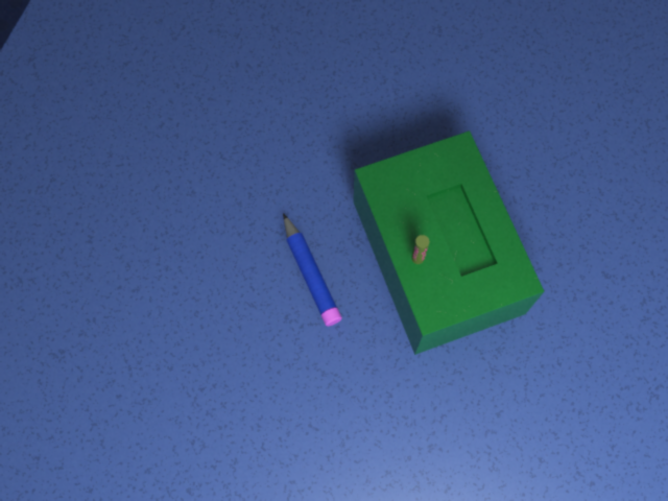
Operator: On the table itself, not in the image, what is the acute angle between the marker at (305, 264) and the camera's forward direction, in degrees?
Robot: 23 degrees.
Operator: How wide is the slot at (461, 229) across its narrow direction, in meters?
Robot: 0.030 m.
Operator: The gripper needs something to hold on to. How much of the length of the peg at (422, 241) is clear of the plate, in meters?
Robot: 0.038 m.
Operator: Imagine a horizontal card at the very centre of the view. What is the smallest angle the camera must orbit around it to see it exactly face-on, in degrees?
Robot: 19 degrees.
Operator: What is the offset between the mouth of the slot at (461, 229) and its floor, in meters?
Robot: 0.007 m.
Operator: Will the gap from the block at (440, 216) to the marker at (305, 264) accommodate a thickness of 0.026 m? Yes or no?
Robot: Yes.
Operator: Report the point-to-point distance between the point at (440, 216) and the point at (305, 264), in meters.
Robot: 0.119 m.
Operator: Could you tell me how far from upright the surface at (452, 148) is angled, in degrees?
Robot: 90 degrees.
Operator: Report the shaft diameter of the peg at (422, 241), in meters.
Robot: 0.010 m.
